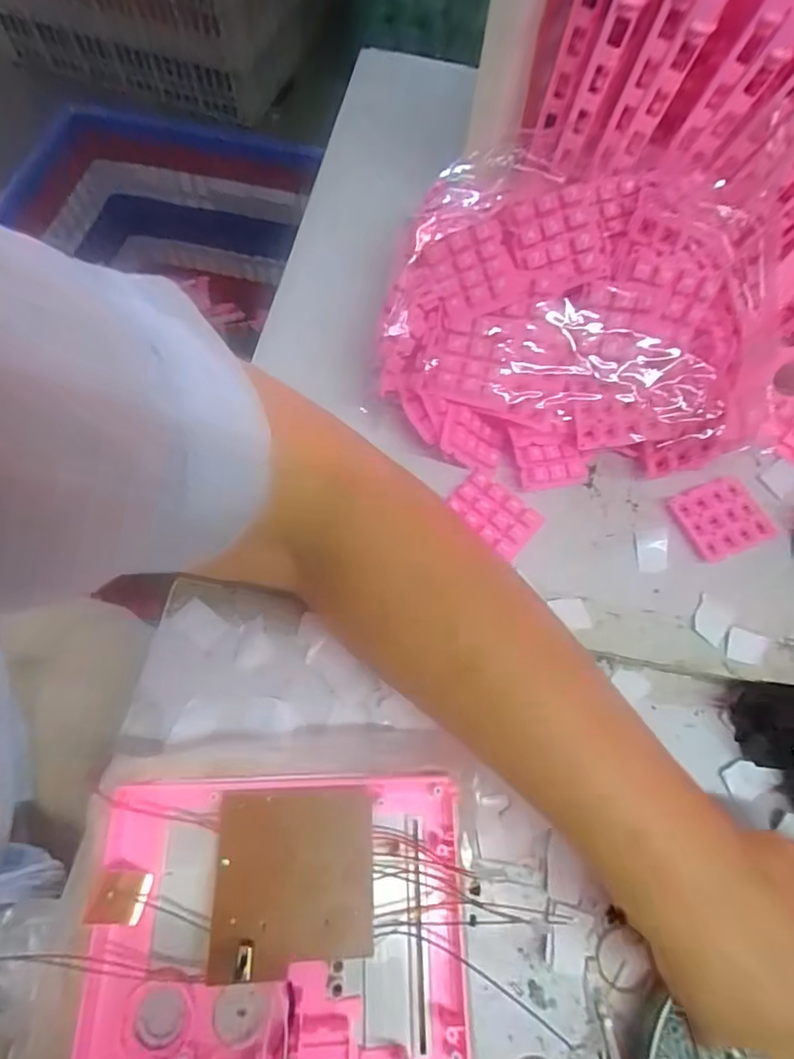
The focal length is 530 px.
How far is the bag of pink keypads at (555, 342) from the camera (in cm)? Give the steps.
Edges: (384, 320), (776, 320)
Real size ≈ 26.8 cm
Size in pixels = 776 - 384 = 392 px
Depth = focal length · real size / size in pixels = 530 · 26.8 / 392 = 36.2 cm
